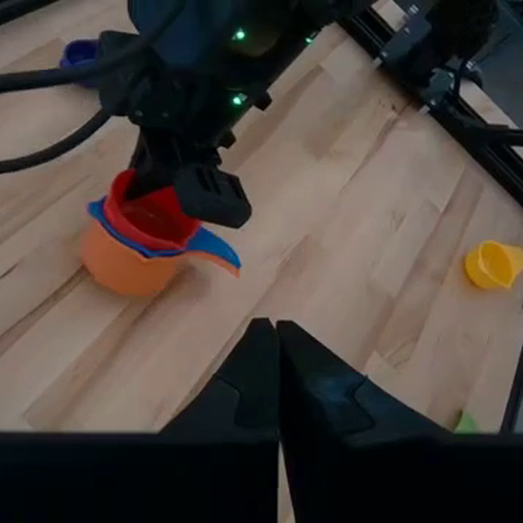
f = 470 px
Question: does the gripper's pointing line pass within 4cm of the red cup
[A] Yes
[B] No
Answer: B

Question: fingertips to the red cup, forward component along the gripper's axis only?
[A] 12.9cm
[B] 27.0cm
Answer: B

